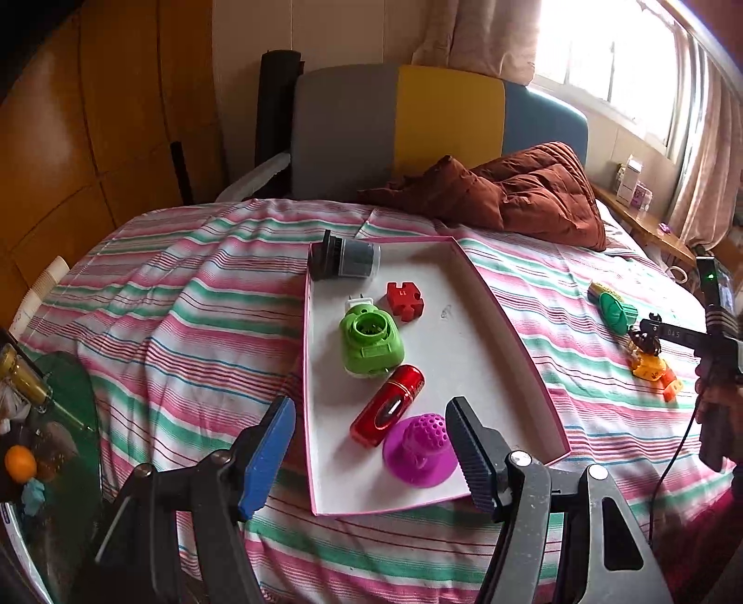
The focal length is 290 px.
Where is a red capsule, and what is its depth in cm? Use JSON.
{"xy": [388, 407], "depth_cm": 19.9}
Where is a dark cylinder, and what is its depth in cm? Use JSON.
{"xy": [346, 260], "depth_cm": 30.7}
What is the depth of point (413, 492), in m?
0.175
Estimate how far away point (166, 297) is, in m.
0.329
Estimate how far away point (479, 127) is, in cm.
75.1
